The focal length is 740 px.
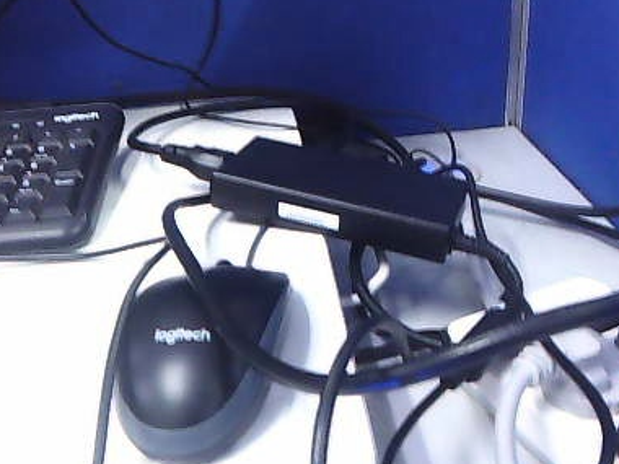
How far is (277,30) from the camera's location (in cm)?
61.9

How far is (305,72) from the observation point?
0.638 meters

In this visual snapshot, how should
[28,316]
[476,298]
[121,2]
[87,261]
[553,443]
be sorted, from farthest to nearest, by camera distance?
[121,2] → [476,298] → [87,261] → [28,316] → [553,443]

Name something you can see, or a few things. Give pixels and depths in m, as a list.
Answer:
- black mouse (194,357): 0.248 m
- power adapter (336,209): 0.374 m

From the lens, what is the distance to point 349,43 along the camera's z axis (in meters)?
0.630

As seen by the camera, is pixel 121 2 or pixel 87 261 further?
pixel 121 2

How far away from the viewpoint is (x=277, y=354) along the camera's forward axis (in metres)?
0.292

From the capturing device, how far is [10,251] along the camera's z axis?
386 millimetres

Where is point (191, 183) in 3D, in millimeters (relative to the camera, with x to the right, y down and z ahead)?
(-73, -30, 455)

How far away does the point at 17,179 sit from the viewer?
1.380 ft

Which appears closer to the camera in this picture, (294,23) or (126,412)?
(126,412)

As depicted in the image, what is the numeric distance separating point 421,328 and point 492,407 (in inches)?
3.12

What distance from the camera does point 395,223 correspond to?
1.202ft

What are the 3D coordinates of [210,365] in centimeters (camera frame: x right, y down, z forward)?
(-3.3, 4.5, 24.6)

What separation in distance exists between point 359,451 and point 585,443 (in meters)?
0.101

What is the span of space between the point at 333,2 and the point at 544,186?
0.746ft

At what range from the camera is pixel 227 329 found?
24.3cm

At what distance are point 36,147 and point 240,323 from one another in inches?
9.89
